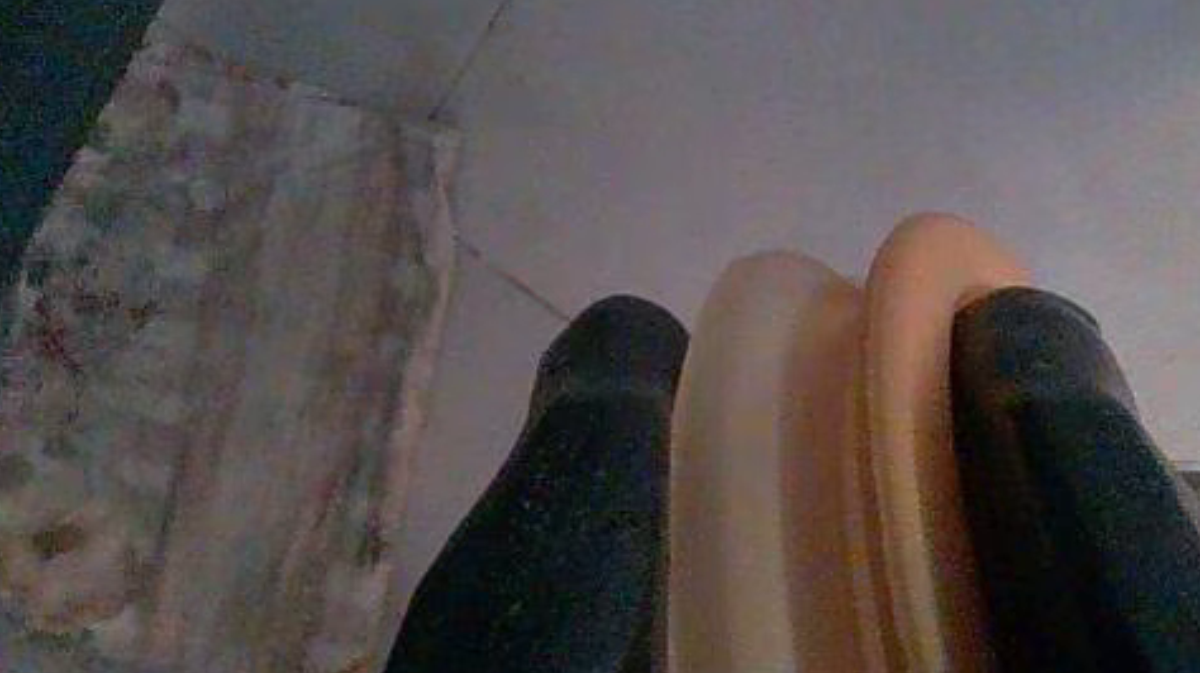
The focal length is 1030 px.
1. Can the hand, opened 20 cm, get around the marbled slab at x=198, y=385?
Nope.
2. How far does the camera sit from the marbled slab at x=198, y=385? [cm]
Approx. 69.2 cm.
